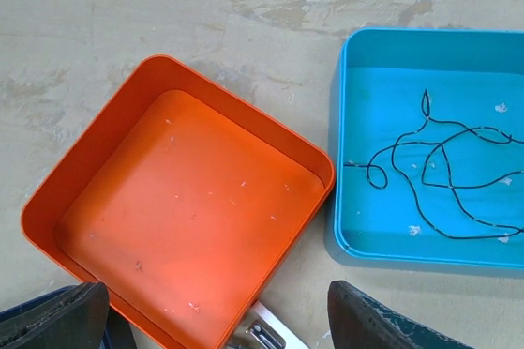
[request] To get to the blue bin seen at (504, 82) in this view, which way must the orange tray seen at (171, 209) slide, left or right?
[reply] Right
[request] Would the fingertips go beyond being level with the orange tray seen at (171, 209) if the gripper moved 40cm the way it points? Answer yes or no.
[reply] Yes
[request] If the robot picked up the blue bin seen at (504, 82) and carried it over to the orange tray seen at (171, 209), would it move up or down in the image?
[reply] Down
